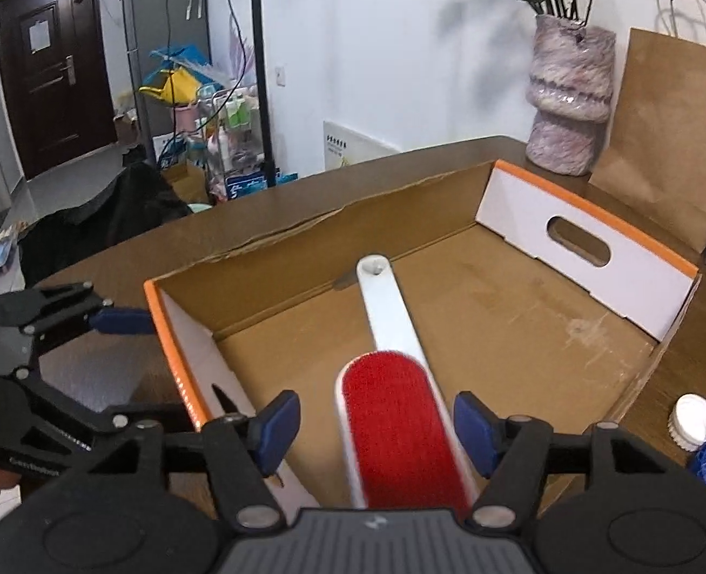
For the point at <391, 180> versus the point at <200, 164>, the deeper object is the point at <200, 164>.
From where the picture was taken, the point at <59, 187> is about 115 inches away.
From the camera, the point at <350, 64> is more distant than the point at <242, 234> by 26 inches.
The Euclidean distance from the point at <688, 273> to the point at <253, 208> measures 17 inches.
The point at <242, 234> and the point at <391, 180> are 8 inches apart.
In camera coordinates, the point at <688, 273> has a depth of 9 inches.
